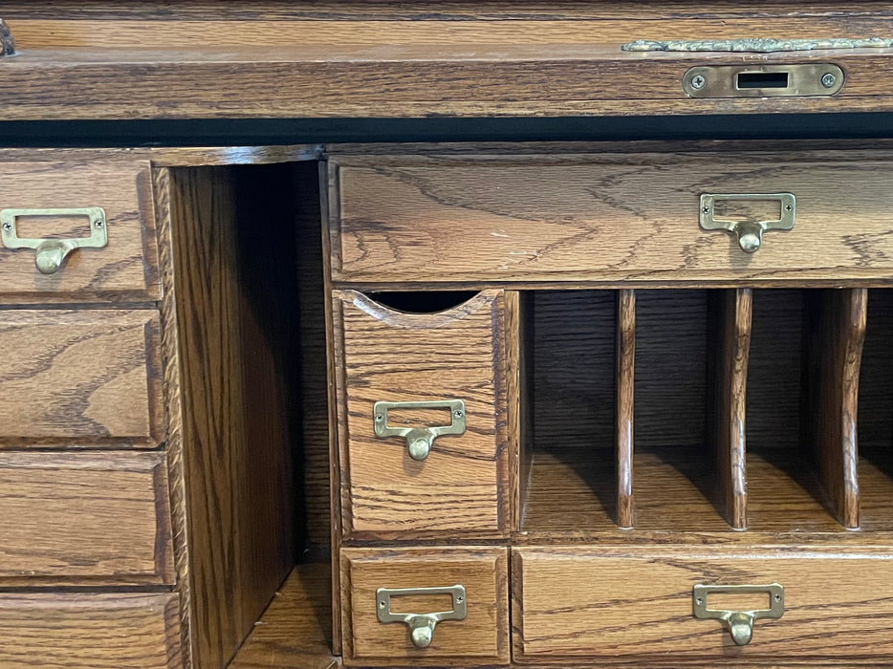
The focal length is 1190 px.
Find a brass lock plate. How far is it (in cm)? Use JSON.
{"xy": [762, 81], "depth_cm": 60.7}
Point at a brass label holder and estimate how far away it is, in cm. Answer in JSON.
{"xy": [52, 244], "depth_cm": 62.3}
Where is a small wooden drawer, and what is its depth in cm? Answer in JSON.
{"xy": [751, 188], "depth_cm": 66.4}
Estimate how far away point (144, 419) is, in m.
0.645
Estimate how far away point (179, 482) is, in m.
0.657
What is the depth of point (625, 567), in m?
0.702
